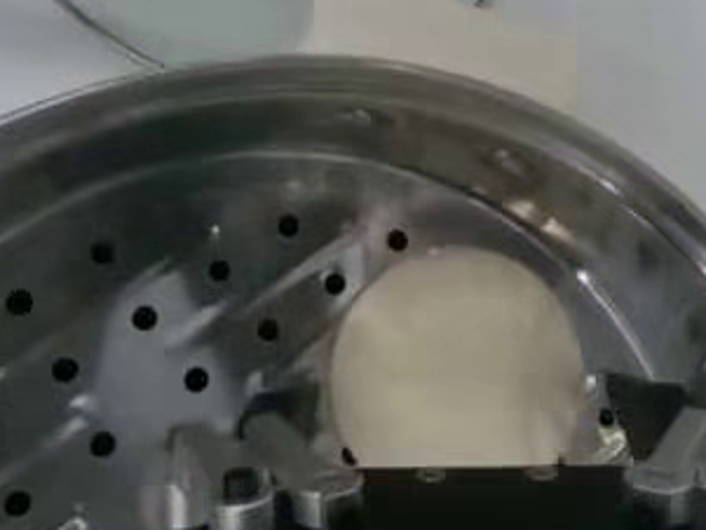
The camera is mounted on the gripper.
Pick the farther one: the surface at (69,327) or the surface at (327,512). the surface at (69,327)
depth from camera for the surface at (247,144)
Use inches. 10.1 inches
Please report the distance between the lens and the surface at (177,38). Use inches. 15.2 inches
